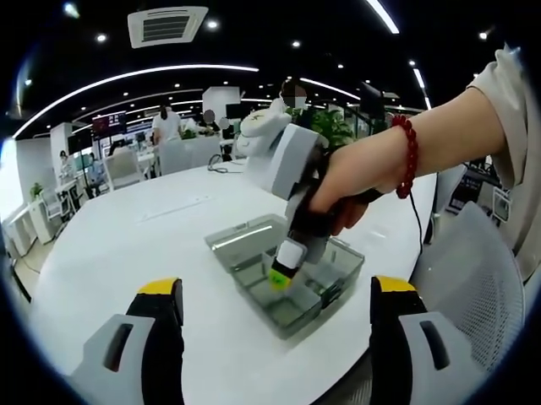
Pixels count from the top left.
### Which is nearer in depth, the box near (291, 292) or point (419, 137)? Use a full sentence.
Weighing the box near (291, 292) against point (419, 137) for camera distance, the nearer is point (419, 137).

